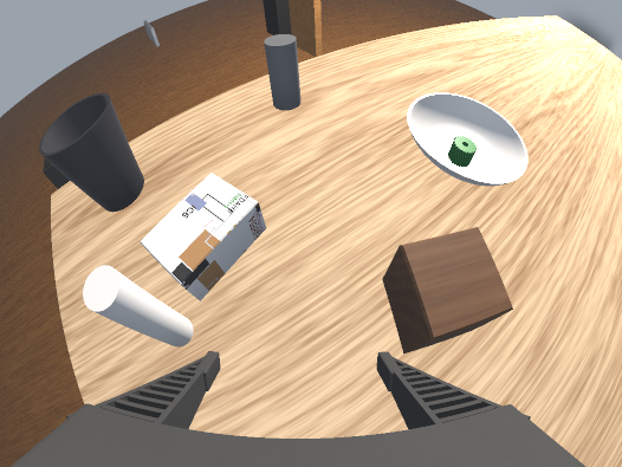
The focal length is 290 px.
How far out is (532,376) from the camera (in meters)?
0.148

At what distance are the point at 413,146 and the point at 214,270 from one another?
7.97 inches

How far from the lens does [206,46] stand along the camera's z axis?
218.3cm

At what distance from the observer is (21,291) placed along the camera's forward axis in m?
1.038

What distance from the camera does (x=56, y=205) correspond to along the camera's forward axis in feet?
0.777

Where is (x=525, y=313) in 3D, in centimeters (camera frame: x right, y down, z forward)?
(15.8, 6.1, 17.2)

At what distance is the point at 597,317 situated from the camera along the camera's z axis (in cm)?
16.0

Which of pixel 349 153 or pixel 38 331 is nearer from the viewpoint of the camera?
pixel 349 153

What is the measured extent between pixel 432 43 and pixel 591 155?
0.979 ft

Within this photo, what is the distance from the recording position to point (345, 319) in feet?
0.590

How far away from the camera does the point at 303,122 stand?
274mm

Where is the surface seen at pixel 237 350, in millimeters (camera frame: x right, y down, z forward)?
(-46, 74, 171)

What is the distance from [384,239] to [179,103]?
1979 mm

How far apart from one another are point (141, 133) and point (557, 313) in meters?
2.026

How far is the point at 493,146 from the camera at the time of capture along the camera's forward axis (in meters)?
0.245

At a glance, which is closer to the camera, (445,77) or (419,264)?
(419,264)

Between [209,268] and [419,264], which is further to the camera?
[209,268]
